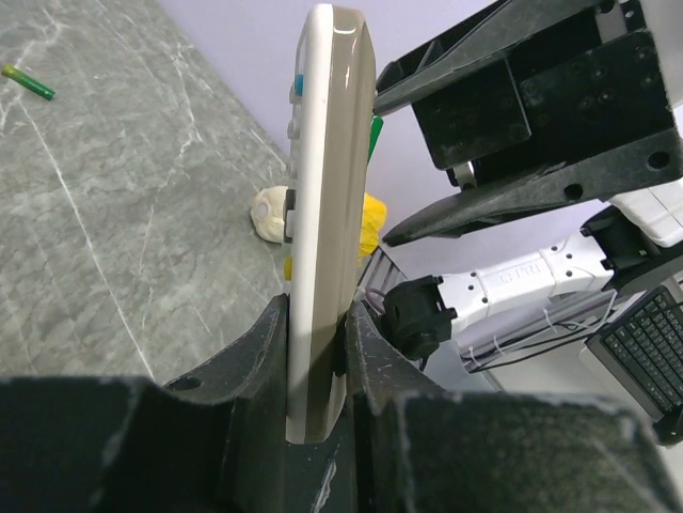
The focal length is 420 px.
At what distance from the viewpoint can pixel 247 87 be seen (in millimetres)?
760

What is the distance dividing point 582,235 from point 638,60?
378 mm

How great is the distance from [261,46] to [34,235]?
53.1 centimetres

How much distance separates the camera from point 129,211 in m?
0.427

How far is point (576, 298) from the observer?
29.75 inches

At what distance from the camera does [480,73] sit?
193 mm

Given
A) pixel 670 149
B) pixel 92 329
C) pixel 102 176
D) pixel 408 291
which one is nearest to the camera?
pixel 670 149

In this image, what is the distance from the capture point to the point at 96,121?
0.459m

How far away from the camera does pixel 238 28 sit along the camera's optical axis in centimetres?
72.1

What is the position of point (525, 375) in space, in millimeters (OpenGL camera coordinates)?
(413, -259, -924)

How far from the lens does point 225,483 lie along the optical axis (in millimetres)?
64

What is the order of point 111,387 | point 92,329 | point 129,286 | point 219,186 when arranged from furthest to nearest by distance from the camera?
point 219,186 > point 129,286 > point 92,329 > point 111,387

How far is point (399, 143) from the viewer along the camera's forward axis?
730 millimetres

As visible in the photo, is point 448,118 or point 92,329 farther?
point 92,329

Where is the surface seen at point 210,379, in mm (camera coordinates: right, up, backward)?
(-24, -23, -78)

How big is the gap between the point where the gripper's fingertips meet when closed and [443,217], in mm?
58

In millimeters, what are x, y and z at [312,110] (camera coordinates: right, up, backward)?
(-7, 38, -106)

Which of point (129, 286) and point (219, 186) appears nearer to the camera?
point (129, 286)

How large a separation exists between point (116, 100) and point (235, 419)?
547 mm

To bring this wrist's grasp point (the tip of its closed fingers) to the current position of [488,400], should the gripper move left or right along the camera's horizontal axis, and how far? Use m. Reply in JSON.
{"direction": "right", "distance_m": 0.018}

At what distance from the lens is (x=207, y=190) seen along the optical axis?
538mm

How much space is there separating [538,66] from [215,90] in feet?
2.032

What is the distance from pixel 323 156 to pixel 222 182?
1.621 ft

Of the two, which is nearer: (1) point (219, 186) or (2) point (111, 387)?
(2) point (111, 387)

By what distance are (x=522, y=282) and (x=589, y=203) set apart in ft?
1.027

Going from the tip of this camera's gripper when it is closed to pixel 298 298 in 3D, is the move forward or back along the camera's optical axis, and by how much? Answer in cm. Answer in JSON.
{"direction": "back", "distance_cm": 3.1}

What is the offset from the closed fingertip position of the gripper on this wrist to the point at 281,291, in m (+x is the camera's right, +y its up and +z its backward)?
(-0.070, -0.024, -0.392)
